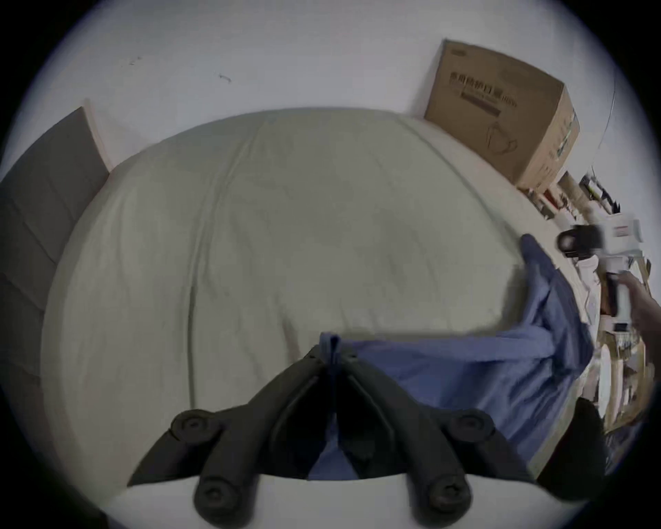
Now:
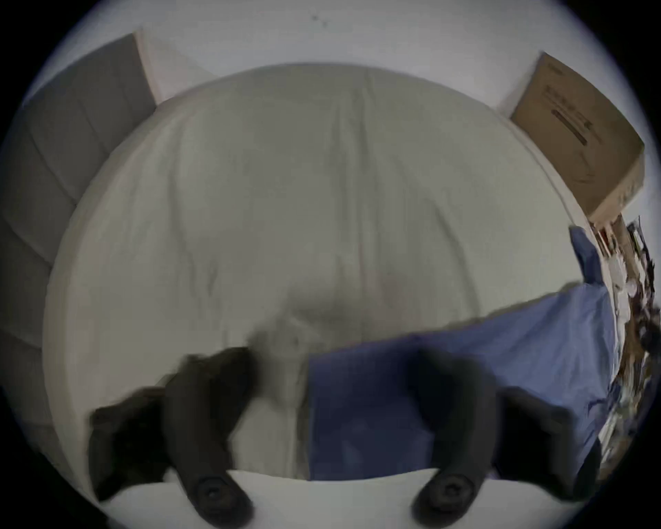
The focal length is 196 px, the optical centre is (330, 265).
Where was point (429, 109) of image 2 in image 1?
[289, 150]
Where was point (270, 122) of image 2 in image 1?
[169, 200]
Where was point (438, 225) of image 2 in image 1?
[234, 251]
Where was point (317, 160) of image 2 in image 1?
[182, 227]
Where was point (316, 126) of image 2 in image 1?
[191, 199]
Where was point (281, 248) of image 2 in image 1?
[159, 279]
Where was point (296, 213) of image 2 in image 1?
[167, 261]
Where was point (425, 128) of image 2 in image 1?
[267, 175]
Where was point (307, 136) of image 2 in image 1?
[184, 209]
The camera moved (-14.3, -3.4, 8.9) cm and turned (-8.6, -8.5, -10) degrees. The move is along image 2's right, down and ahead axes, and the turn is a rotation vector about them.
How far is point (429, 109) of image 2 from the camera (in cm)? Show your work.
Match in image 1: (289, 150)
Lens distortion: too large to triangulate
Depth: about 21.8 cm
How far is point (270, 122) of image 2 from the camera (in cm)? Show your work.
Match in image 1: (169, 200)
Lens distortion: too large to triangulate
Depth: about 17.0 cm
